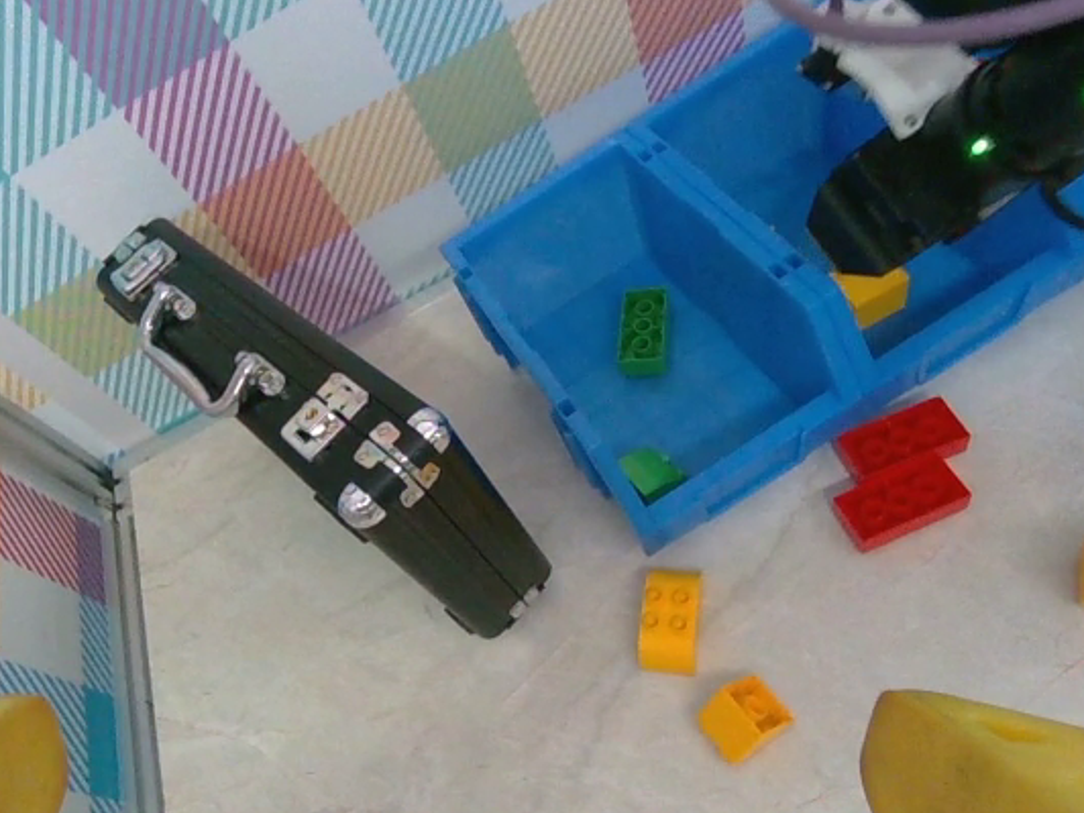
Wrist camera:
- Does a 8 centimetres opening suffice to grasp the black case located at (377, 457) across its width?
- Yes
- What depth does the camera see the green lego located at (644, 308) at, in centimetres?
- 57.8 centimetres
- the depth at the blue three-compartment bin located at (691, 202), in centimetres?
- 49.4 centimetres
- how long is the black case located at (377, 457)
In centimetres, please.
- 34.1 centimetres
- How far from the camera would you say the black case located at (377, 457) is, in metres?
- 0.354 metres
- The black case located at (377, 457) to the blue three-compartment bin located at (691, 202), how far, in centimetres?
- 27.6 centimetres
